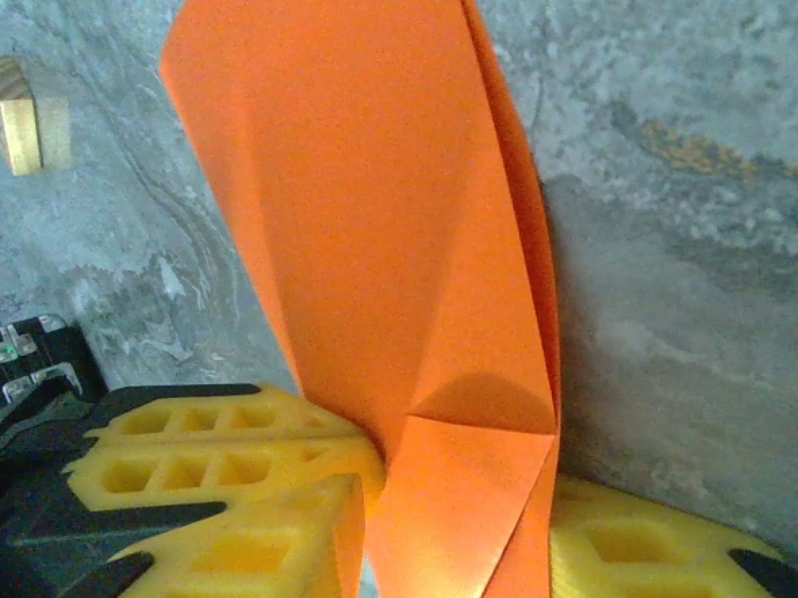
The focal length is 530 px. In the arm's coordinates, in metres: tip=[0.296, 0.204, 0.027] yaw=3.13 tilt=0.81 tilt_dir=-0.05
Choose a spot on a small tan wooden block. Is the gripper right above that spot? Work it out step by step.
Small tan wooden block: at (19, 133)
Going straight down, the gripper lands at: (472, 472)
Offset right in the picture ≈ -0.307 m
Offset up in the picture ≈ 0.043 m
Picture right, in the arm's axes = (cos(yaw), sin(yaw)) = (cos(3.13), sin(3.13)) = (-1.000, 0.012)
Picture up, in the arm's axes = (-sin(yaw), cos(yaw)) = (-0.012, -1.000)
Move = offset right × picture right + offset up × picture up = -0.307 × (-1.000, 0.012) + 0.043 × (-0.012, -1.000) = (0.306, -0.047) m
Goal = tip + move = (0.296, 0.204) + (0.306, -0.047) = (0.602, 0.157) m
Length of the move = √(0.306² + (-0.047)²) = 0.310 m
Lined up (within 0.02 m)? 0.310 ≥ 0.02, so no
